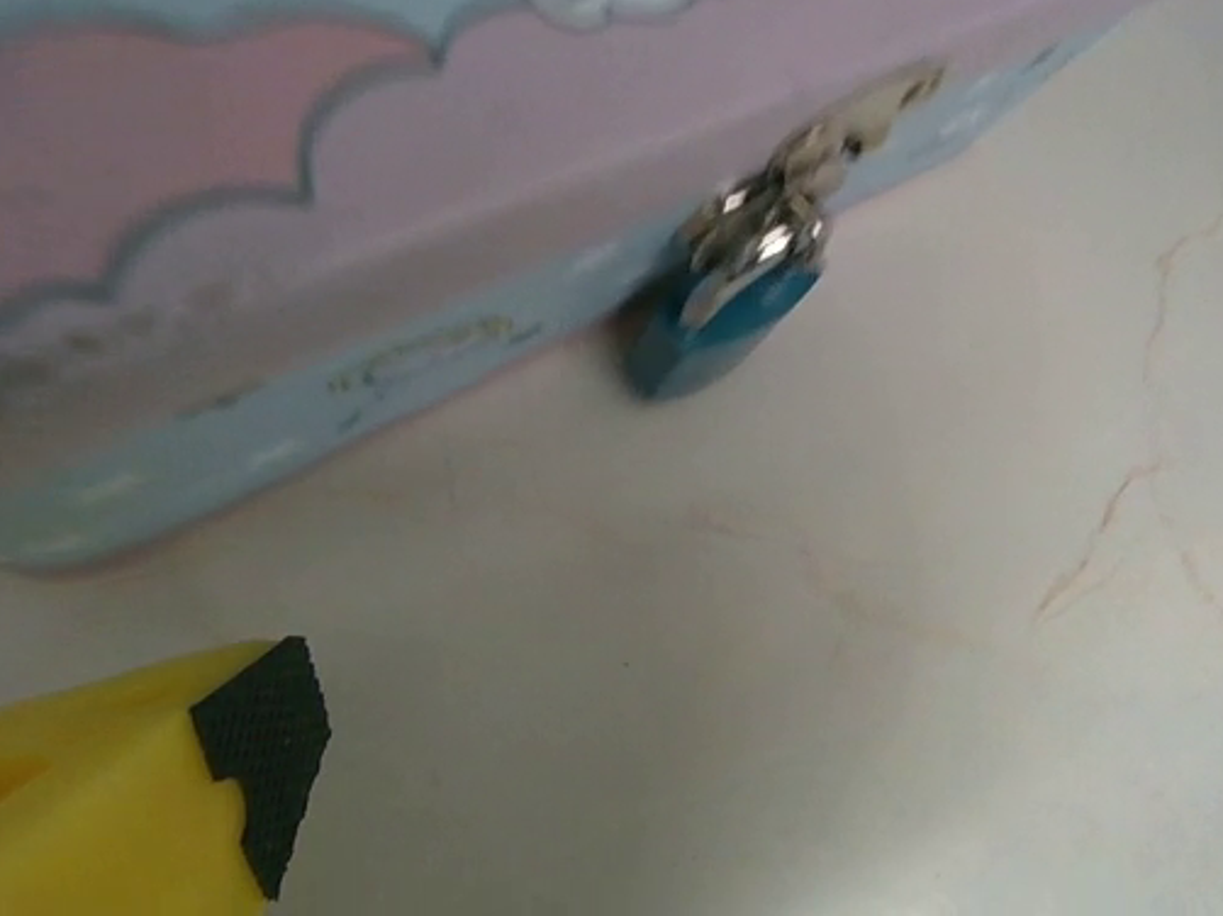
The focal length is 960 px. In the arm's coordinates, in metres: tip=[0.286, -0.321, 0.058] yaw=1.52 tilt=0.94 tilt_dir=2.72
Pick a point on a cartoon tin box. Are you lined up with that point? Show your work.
Cartoon tin box: pixel (378, 49)
Where the gripper would land if lowered straight down: (635, 701)
Gap right in the picture ≈ -0.044 m
Gap up in the picture ≈ 0.037 m
Picture right, in the arm's axes = (cos(yaw), sin(yaw)) = (cos(1.52), sin(1.52)) = (0.051, 0.999)
Picture up, in the arm's axes = (-sin(yaw), cos(yaw)) = (-0.999, 0.051)
Move = gap right × picture right + gap up × picture up = -0.044 × (0.051, 0.999) + 0.037 × (-0.999, 0.051) = (-0.039, -0.042) m
New position = tip + move = (0.286, -0.321) + (-0.039, -0.042) = (0.247, -0.363) m
Length of the move = √((-0.039)² + (-0.042)²) = 0.057 m
Lined up (within 0.02 m)? 0.057 ≥ 0.02, so no
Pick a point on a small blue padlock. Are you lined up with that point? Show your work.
Small blue padlock: pixel (751, 264)
Where the gripper would land if lowered straight down: (635, 701)
Gap right in the picture ≈ -0.001 m
Gap up in the picture ≈ 0.046 m
Picture right, in the arm's axes = (cos(yaw), sin(yaw)) = (cos(1.52), sin(1.52)) = (0.051, 0.999)
Picture up, in the arm's axes = (-sin(yaw), cos(yaw)) = (-0.999, 0.051)
Move = gap right × picture right + gap up × picture up = -0.001 × (0.051, 0.999) + 0.046 × (-0.999, 0.051) = (-0.046, 0.001) m
New position = tip + move = (0.286, -0.321) + (-0.046, 0.001) = (0.240, -0.320) m
Length of the move = √((-0.046)² + 0.001²) = 0.046 m
Lined up (within 0.02 m)? 0.046 ≥ 0.02, so no
